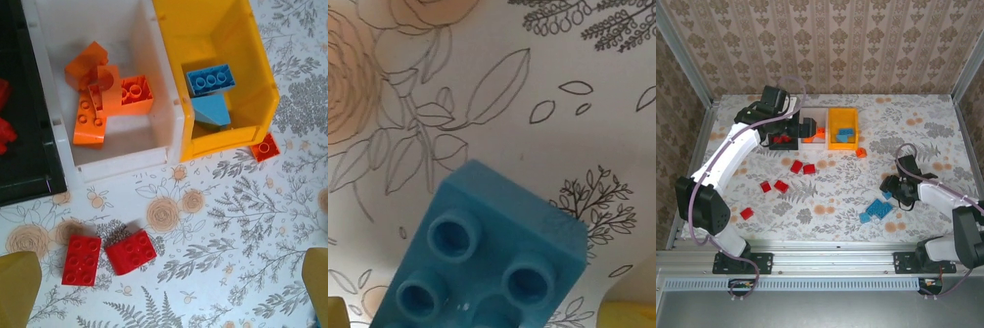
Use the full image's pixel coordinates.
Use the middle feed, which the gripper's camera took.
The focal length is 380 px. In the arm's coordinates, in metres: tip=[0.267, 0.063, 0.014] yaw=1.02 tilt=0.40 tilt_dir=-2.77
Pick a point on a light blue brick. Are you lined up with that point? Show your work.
Light blue brick: pixel (468, 304)
Going straight down, the gripper lands at: (475, 312)
Gap right in the picture ≈ 0.004 m
Gap up in the picture ≈ 0.011 m
Picture right, in the arm's axes = (cos(yaw), sin(yaw)) = (cos(1.02), sin(1.02)) = (0.523, 0.852)
Picture up, in the arm's axes = (-sin(yaw), cos(yaw)) = (-0.852, 0.523)
Move = gap right × picture right + gap up × picture up = 0.004 × (0.523, 0.852) + 0.011 × (-0.852, 0.523) = (-0.007, 0.009) m
Target = tip + move = (0.267, 0.063) + (-0.007, 0.009) = (0.260, 0.072) m
Length of the move = √((-0.007)² + 0.009²) = 0.011 m
Lined up (within 0.02 m)? 0.011 < 0.02, so yes
